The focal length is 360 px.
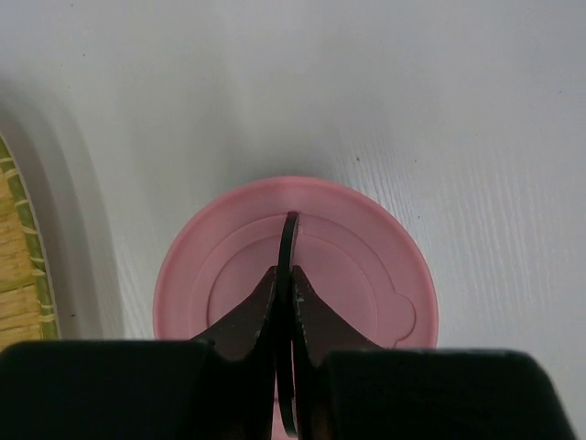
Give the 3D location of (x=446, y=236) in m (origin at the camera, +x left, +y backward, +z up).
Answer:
(-0.097, -0.225, -0.008)

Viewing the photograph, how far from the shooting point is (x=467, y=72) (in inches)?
8.48

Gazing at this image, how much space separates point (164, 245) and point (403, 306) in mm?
148

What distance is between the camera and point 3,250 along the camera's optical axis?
8.50 inches

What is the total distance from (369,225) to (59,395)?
5.97 inches

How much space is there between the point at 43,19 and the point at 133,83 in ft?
0.214

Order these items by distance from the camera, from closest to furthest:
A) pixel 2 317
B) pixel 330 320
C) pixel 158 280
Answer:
pixel 330 320 < pixel 158 280 < pixel 2 317

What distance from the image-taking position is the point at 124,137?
0.221 m

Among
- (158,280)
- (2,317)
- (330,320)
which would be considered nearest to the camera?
(330,320)

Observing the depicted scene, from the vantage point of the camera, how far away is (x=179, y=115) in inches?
8.64

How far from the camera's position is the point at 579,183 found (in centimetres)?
22.1

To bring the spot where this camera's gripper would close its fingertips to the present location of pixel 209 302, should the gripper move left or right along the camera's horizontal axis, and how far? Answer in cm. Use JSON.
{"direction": "left", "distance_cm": 3.9}

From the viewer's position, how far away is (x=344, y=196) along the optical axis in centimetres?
16.8

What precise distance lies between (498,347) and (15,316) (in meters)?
0.303

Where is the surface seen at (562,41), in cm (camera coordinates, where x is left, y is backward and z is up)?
(-16.2, -21.3, 10.9)

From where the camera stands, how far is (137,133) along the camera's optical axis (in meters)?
0.221

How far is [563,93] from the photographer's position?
0.216 meters

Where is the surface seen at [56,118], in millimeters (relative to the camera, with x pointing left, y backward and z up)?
(147, -220, 65)

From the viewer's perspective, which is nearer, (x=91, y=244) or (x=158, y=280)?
(x=158, y=280)

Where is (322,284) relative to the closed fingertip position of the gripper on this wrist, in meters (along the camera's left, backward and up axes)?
(-0.019, -0.032, -0.011)

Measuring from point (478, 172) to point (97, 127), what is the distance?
238 millimetres

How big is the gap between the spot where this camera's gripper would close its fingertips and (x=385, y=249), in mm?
53

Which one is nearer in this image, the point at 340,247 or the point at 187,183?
the point at 340,247

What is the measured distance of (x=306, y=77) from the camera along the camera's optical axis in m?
0.217

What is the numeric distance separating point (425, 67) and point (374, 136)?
5.1 cm

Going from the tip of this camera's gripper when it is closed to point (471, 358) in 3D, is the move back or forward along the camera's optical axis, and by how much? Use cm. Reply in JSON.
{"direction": "back", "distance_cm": 11.6}

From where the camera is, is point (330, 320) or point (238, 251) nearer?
point (330, 320)
